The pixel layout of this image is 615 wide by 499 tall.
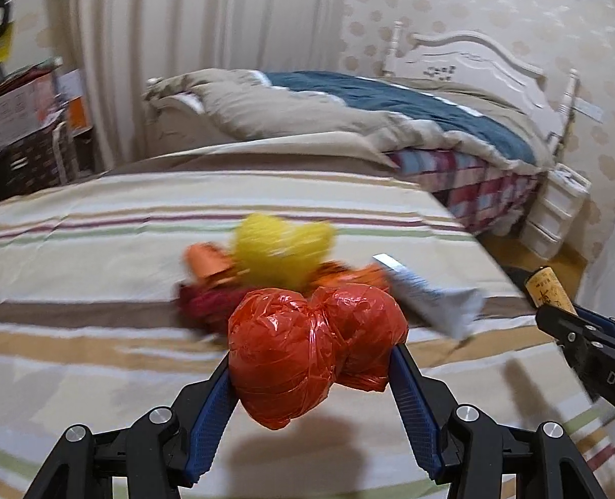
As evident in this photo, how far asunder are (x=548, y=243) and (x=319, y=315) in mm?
2037

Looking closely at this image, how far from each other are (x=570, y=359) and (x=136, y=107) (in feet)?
6.936

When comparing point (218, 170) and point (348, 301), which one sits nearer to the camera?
point (348, 301)

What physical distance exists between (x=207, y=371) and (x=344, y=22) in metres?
2.868

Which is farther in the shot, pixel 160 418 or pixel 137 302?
pixel 137 302

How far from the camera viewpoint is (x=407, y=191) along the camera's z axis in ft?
1.368

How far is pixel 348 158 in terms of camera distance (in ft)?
1.468

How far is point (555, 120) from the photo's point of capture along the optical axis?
56.70 inches

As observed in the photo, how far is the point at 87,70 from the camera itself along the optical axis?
3.957 ft

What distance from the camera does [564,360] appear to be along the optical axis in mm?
195

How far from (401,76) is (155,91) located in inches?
78.87

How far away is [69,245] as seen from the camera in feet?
0.838

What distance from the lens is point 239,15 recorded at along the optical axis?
159.5 centimetres

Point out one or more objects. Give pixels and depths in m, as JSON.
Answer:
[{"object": "crumpled red plastic bag", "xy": [315, 350], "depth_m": 0.096}, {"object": "striped sheet", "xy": [59, 332], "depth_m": 0.173}]

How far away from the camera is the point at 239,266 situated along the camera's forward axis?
0.225 m

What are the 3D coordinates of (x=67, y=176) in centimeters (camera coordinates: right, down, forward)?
(-91.3, -30.4, 90.0)

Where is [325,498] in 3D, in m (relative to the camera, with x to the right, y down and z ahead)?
(0.009, 0.123, 0.118)

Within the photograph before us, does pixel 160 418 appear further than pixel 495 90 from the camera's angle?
No
